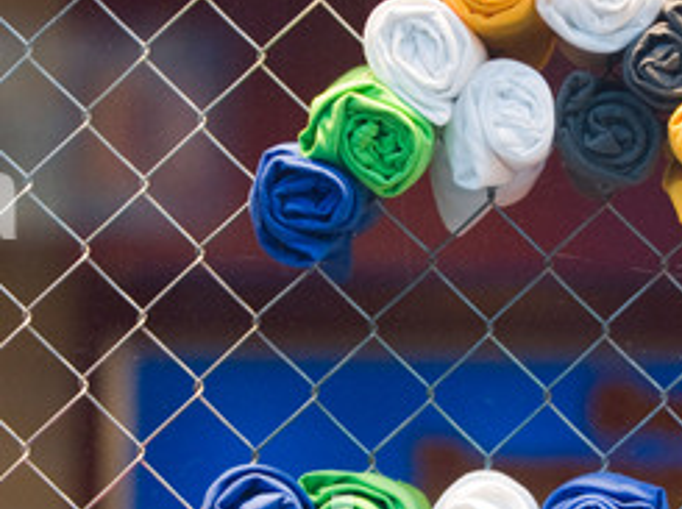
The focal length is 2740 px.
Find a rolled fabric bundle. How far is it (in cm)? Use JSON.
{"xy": [494, 143], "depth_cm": 150.6}
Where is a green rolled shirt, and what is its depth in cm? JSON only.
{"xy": [368, 134], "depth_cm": 149.6}
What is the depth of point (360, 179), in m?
1.507
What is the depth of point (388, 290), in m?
1.993
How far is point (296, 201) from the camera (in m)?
1.506
